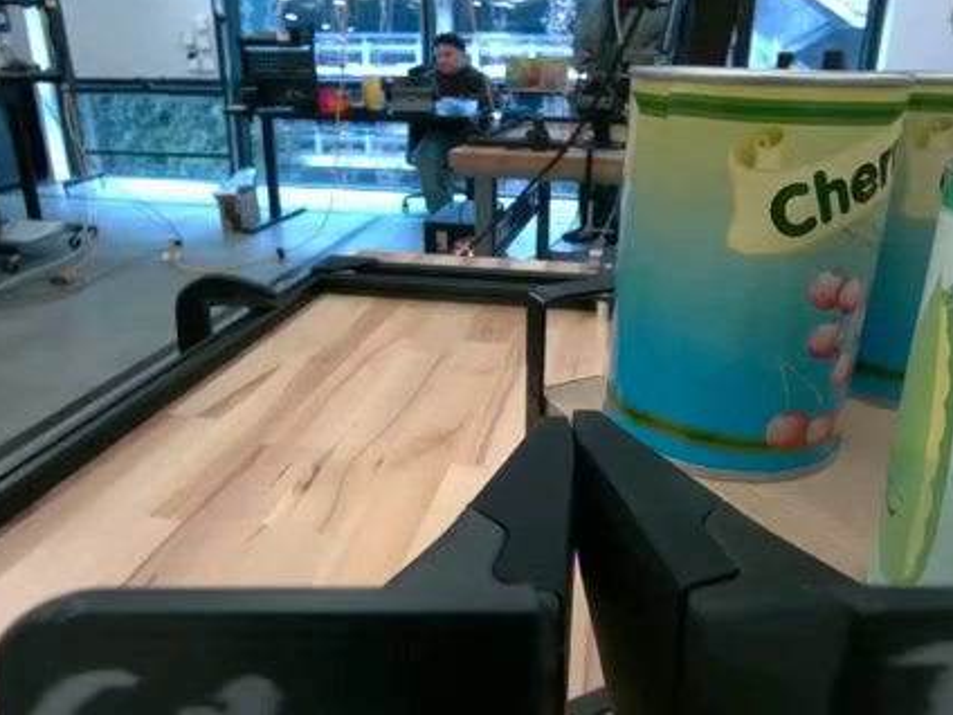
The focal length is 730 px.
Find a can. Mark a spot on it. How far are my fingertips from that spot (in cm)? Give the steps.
Where the fingertips would meet: pixel (567, 445), depth ≈ 11.0 cm
Can: pixel (758, 145), depth ≈ 16.0 cm
Forward = object depth - fingertip depth = 16.0 - 11.0 = 5.0 cm
Right of the fingertips ≈ 4.7 cm
Down from the fingertips ≈ -5.7 cm
Total distance = sqrt(forward^2 + right^2 + down^2) = sqrt(5.0^2 + 4.7^2 + (-5.7)^2) = 8.9 cm
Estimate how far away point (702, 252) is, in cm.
17.3
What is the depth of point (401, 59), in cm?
481.0
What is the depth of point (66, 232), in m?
4.06
